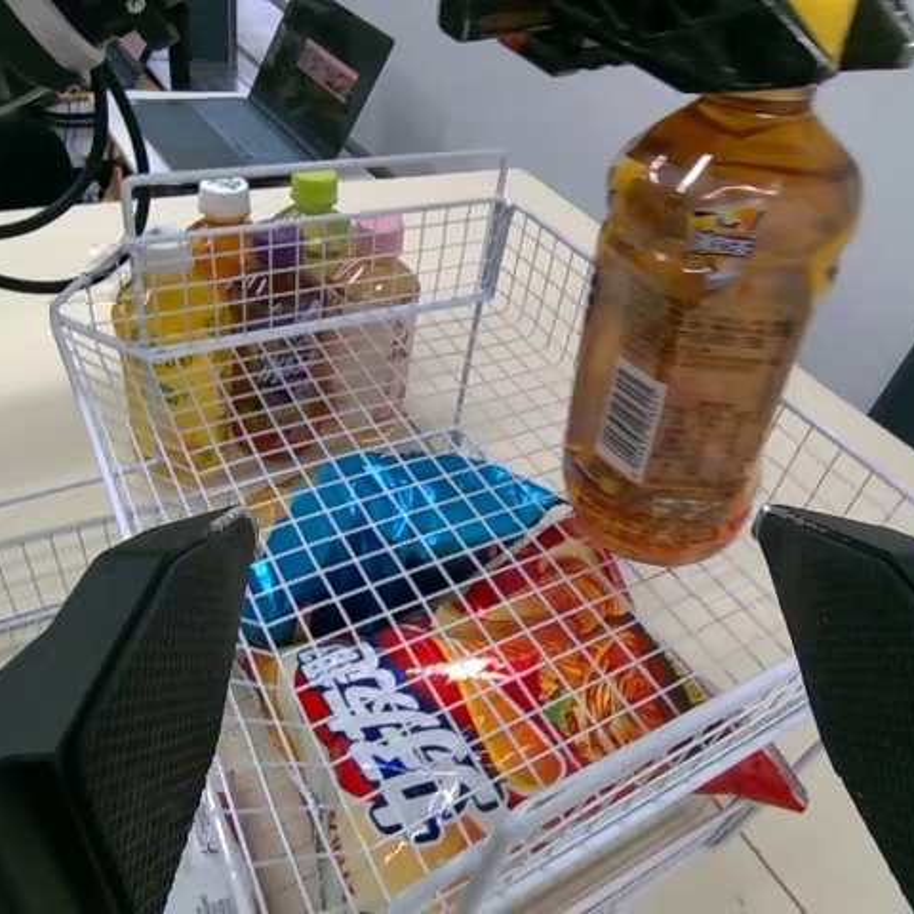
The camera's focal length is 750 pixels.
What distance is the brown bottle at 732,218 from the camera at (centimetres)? Roughly 16.5 centimetres
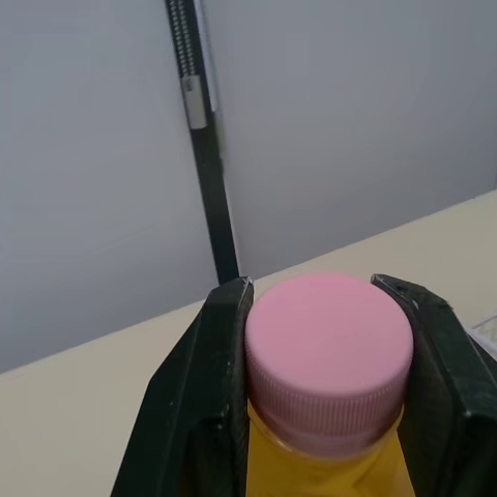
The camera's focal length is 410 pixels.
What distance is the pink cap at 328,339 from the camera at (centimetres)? Roughly 7.4 centimetres
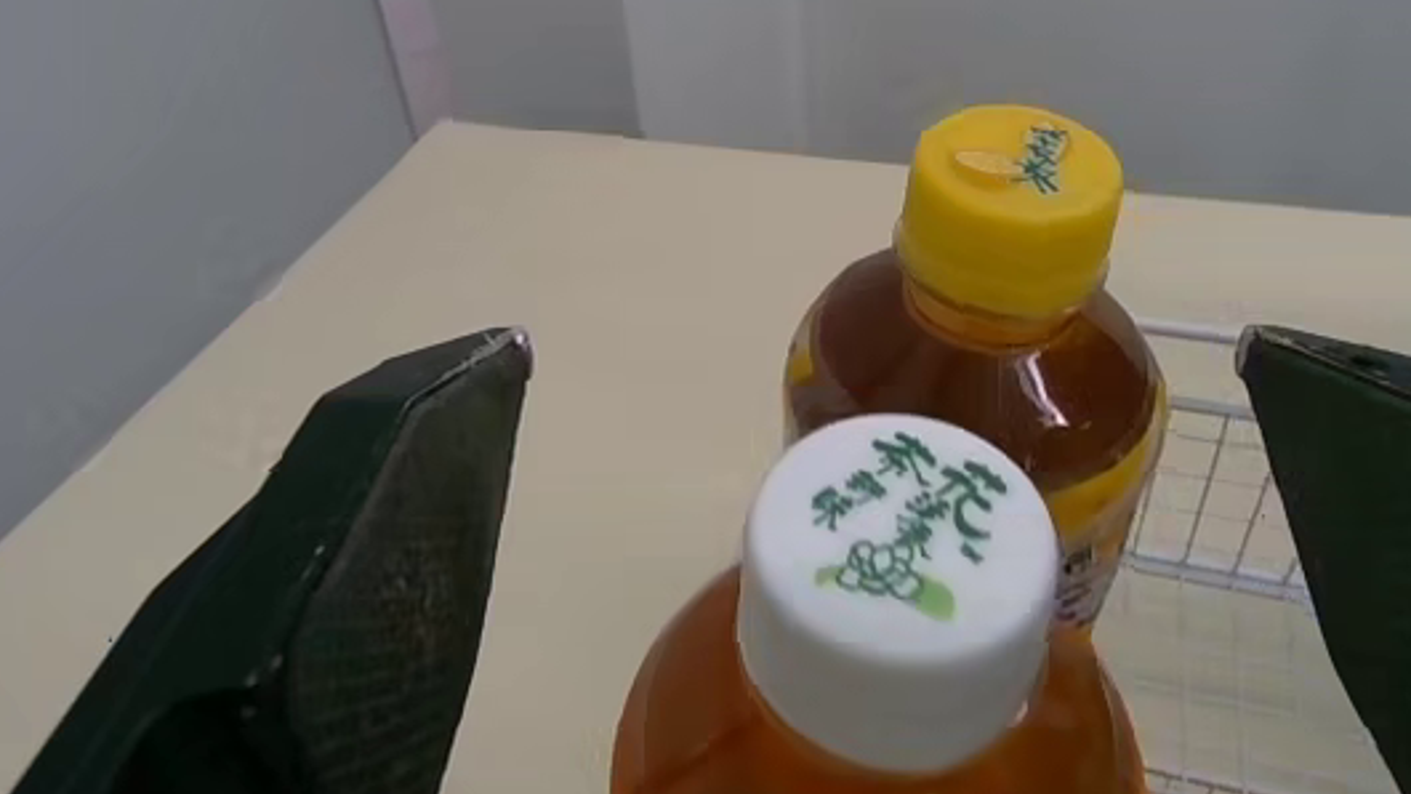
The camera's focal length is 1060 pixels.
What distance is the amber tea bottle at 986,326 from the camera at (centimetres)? Roughly 14.0 centimetres
